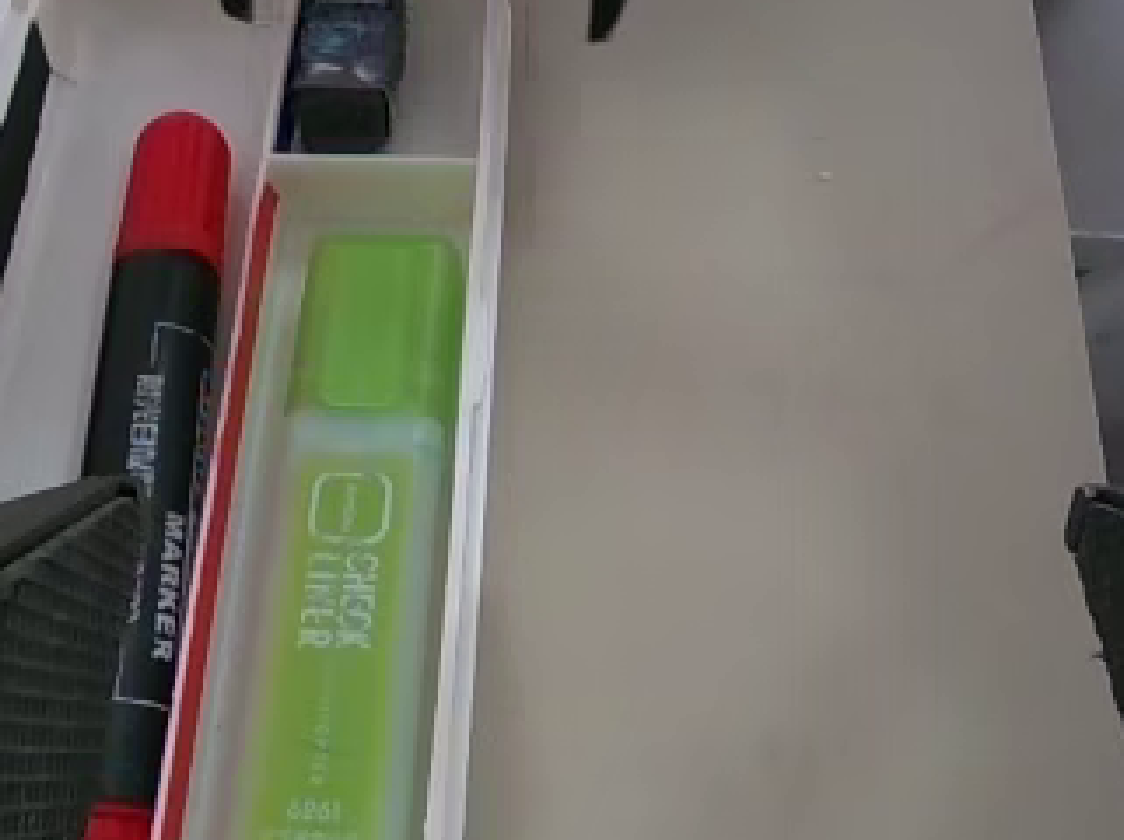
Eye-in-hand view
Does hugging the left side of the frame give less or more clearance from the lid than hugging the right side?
less
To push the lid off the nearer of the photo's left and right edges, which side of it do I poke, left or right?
right
